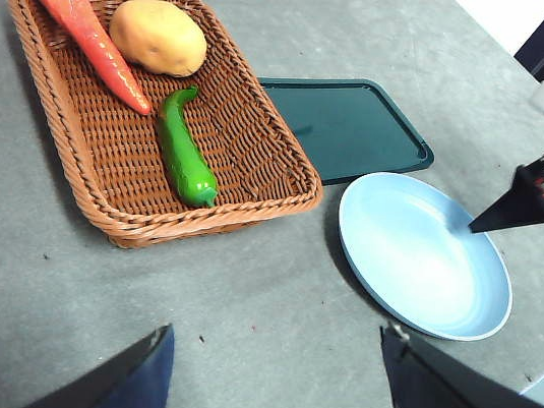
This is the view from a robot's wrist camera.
Moving straight along its axis, the tool tip reaches the level of the plate near (x=433, y=274) after 31.8 cm.
To line up with the plate near (x=433, y=274), the gripper must shift right.
To center on the wicker basket near (x=108, y=148), the arm must translate left.
In the wrist camera image, the vertical offset of the wicker basket near (x=108, y=148) from the gripper's pointing line is 1.3 cm up.
Lining the jaws up with the orange-red carrot near (x=93, y=33) requires a translation of 15.6 cm to the left and 10.2 cm up.
Straight-line range from the fingertips to the dark-green pepper near (x=194, y=180): 24.9 cm.
